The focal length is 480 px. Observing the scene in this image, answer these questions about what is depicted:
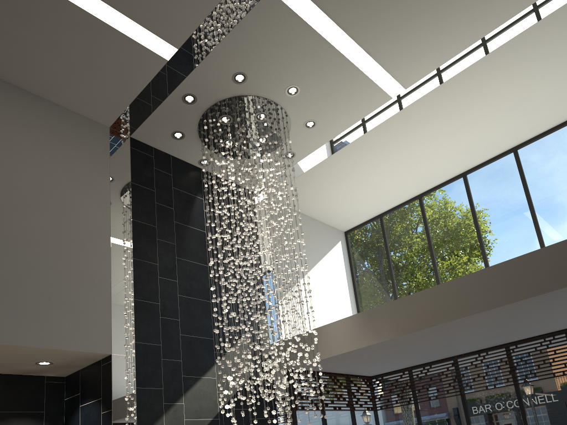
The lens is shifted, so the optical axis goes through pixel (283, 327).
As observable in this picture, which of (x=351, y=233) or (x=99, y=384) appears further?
(x=351, y=233)

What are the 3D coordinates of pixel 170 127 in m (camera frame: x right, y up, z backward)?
(-1.54, 2.74, -6.52)

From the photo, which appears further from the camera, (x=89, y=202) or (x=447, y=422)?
(x=447, y=422)

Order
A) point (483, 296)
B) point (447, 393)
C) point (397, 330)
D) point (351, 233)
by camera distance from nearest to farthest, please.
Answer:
point (483, 296) < point (397, 330) < point (447, 393) < point (351, 233)

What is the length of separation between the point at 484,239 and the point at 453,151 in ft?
5.06

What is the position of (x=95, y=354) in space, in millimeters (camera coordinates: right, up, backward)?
(-2160, -320, -5487)

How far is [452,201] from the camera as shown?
851cm

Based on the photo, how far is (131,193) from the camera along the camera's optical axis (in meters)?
6.37

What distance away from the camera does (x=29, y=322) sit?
4.97 m

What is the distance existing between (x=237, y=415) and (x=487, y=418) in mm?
4015

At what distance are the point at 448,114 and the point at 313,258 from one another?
10.8 ft

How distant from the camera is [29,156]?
5469 mm

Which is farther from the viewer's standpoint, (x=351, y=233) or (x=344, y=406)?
(x=351, y=233)

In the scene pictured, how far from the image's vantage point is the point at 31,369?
19.0 ft

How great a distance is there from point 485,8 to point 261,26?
2.49m

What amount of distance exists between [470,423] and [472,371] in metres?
0.86

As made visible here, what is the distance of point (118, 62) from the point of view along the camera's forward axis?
5433mm

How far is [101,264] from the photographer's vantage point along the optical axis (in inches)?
226

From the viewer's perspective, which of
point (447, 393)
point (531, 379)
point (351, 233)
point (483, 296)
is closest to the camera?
point (483, 296)

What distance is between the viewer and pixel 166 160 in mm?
6987

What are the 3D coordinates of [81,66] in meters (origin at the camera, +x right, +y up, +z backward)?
(-2.30, 2.97, -5.43)

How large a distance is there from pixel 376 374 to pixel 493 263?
9.36 ft

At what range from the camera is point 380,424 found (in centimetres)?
895
